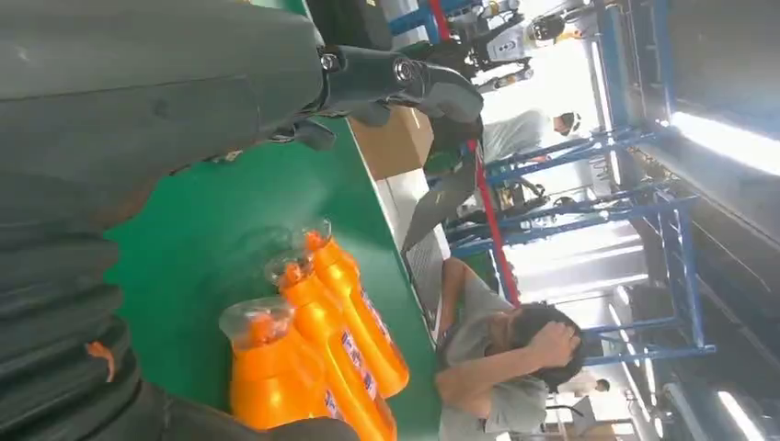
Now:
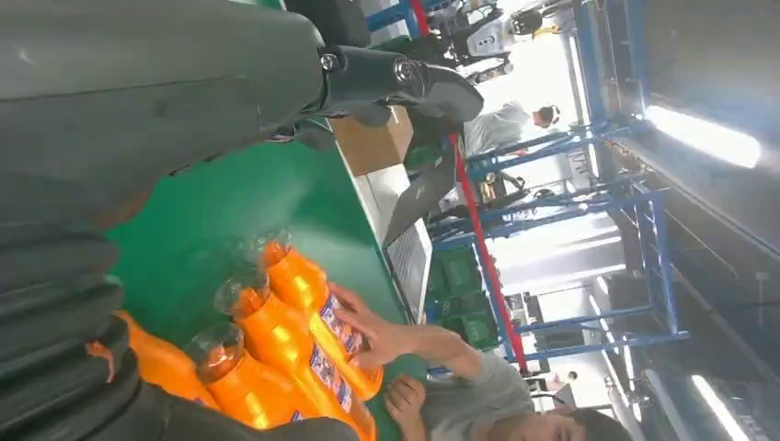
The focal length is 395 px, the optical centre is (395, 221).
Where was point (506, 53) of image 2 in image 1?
[526, 58]
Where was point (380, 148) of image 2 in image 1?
[401, 153]
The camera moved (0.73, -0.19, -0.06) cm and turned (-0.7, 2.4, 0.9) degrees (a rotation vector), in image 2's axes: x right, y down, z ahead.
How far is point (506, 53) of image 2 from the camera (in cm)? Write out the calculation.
Match in image 1: (526, 58)
Lens distortion: small
With the camera's turn undone = (526, 58) rotated by (0.7, -2.4, -0.9) degrees = (506, 53)
Shift in x = 506 − 506 = 0 px, too small to triangulate
Depth by eye ≈ 246.7 cm
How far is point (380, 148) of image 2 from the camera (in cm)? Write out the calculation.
Match in image 1: (401, 153)
Lens distortion: small
With the camera's turn undone = (401, 153) rotated by (0.7, -2.4, -0.9) degrees = (383, 148)
Shift in x = 383 − 380 = 3 px, too small to triangulate
Depth by eye ≈ 83.9 cm
